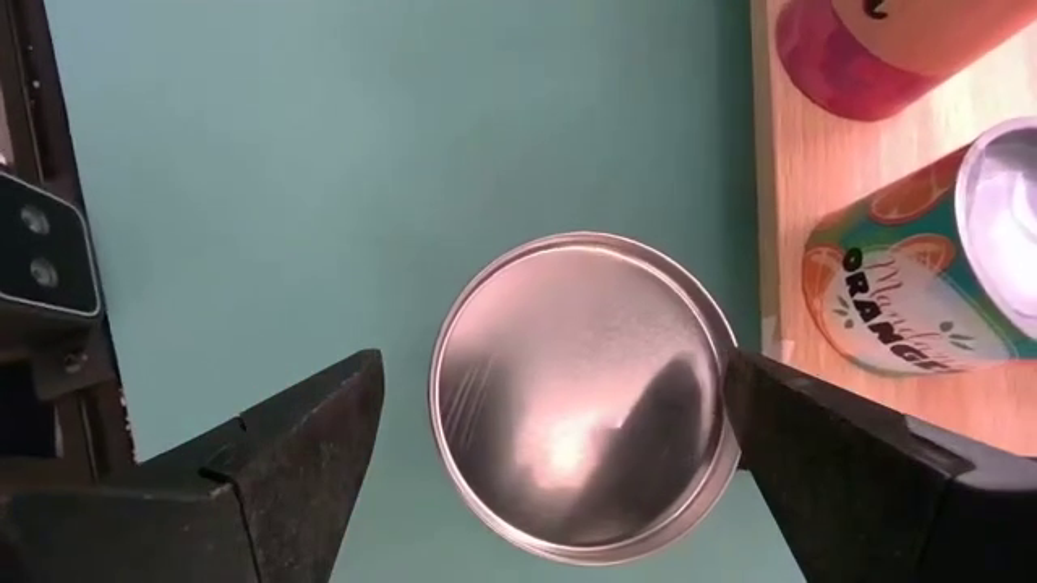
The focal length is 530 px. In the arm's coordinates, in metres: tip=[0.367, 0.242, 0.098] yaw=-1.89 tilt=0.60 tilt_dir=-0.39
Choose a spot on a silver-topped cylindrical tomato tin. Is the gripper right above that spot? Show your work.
Silver-topped cylindrical tomato tin: at (579, 397)
Spot straight below the gripper: (564, 381)
Offset right in the image ≈ 0.003 m
Offset up in the image ≈ -0.003 m
Image right, in the arm's axes = (cos(yaw), sin(yaw)) = (cos(-1.89), sin(-1.89)) = (-0.314, -0.949)
Image up, in the arm's axes = (-sin(yaw), cos(yaw)) = (0.949, -0.314)
Move = offset right × image right + offset up × image up = 0.003 × (-0.314, -0.949) + (-0.003) × (0.949, -0.314) = (-0.004, -0.002) m
Goal = tip + move = (0.367, 0.242) + (-0.004, -0.002) = (0.363, 0.240) m
Length of the move = √((-0.004)² + (-0.002)²) = 0.004 m
Lined up (within 0.02 m)? 0.004 < 0.02, so yes
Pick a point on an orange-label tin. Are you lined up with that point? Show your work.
Orange-label tin: at (924, 258)
Spot straight below the gripper: (564, 381)
Offset right in the image ≈ 0.097 m
Offset up in the image ≈ 0.033 m
Image right, in the arm's axes = (cos(yaw), sin(yaw)) = (cos(-1.89), sin(-1.89)) = (-0.314, -0.949)
Image up, in the arm's axes = (-sin(yaw), cos(yaw)) = (0.949, -0.314)
Move = offset right × image right + offset up × image up = 0.097 × (-0.314, -0.949) + 0.033 × (0.949, -0.314) = (0.001, -0.102) m
Goal = tip + move = (0.367, 0.242) + (0.001, -0.102) = (0.368, 0.140) m
Length of the move = √(0.001² + (-0.102)²) = 0.102 m
Lined up (within 0.02 m)? 0.102 ≥ 0.02, so no
